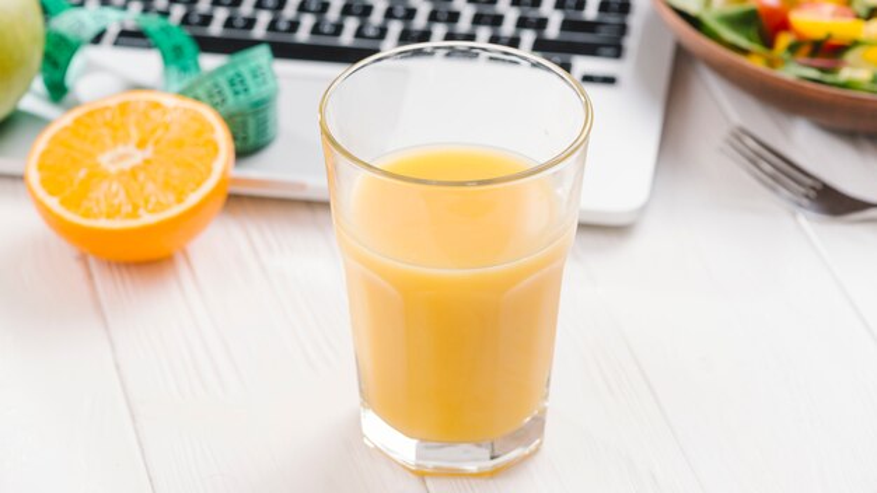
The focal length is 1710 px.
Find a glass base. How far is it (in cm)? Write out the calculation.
Location: (453, 451)
Edges: (366, 443), (535, 450)
Apparent size = √((535 - 366)² + (450 - 443)²) = 169 px
Real size ≈ 5.7 cm
Distance = focal length × real size / apparent size = 1710 × 5.7 / 169 = 57.7 cm
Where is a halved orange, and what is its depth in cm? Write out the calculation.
Location: (132, 174)
Edges: (31, 193), (233, 154)
Apparent size = √((233 - 31)² + (193 - 154)²) = 206 px
Real size ≈ 7.7 cm
Distance = focal length × real size / apparent size = 1710 × 7.7 / 206 = 63.9 cm
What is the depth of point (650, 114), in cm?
70.6
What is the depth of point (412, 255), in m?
0.513
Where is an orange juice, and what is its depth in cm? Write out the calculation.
Location: (454, 293)
Edges: (451, 147), (457, 441)
Apparent size = √((457 - 451)² + (441 - 147)²) = 294 px
Real size ≈ 9.1 cm
Distance = focal length × real size / apparent size = 1710 × 9.1 / 294 = 52.9 cm
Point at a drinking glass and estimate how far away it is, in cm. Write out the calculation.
Location: (454, 244)
Edges: (454, 42), (454, 471)
Apparent size = 471 - 42 = 429 px
Real size ≈ 13.5 cm
Distance = focal length × real size / apparent size = 1710 × 13.5 / 429 = 53.8 cm
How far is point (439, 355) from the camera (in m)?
0.540
